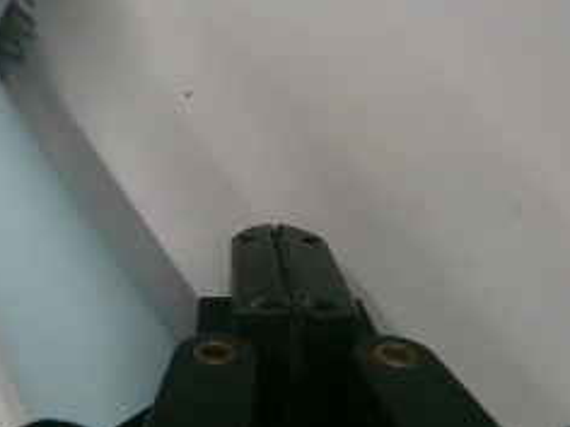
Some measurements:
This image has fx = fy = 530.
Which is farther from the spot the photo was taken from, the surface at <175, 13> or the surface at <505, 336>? surface at <175, 13>
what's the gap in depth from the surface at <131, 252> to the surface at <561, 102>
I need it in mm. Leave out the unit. 30
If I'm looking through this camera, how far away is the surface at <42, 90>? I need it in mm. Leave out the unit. 123
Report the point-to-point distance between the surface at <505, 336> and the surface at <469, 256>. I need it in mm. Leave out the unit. 18
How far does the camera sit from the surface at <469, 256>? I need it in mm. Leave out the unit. 122
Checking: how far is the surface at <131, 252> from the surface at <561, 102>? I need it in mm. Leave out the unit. 112
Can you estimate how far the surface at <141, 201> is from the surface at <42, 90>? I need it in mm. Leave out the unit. 39
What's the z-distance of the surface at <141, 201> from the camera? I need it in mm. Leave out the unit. 116
